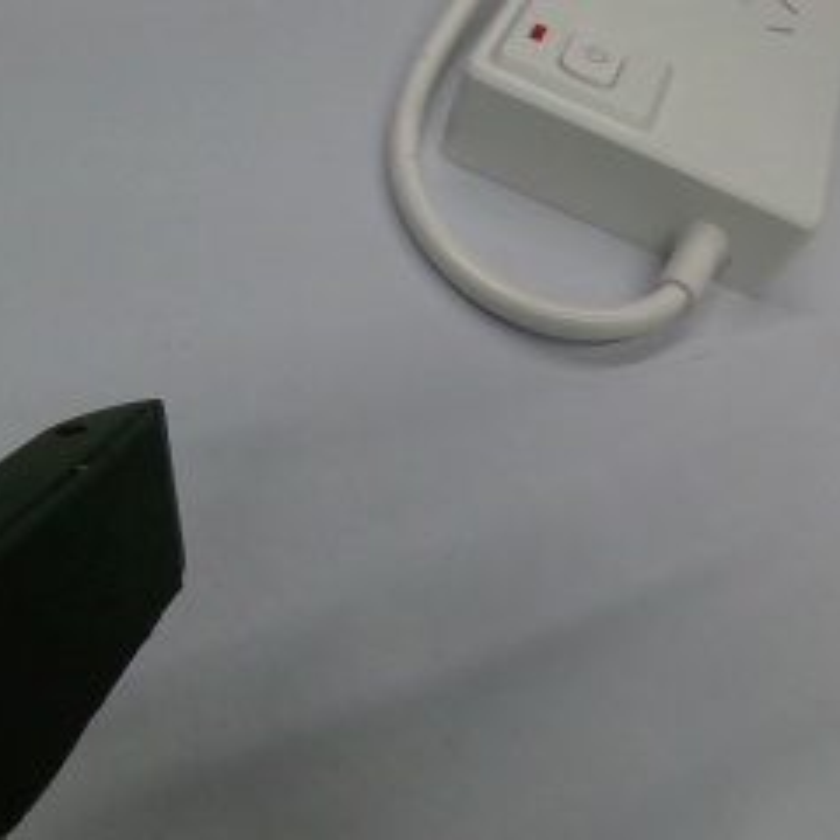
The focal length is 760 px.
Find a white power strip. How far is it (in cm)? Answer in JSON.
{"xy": [645, 110], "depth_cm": 16.8}
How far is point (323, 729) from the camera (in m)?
0.115
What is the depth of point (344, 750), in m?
0.115
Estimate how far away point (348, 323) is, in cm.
15.2
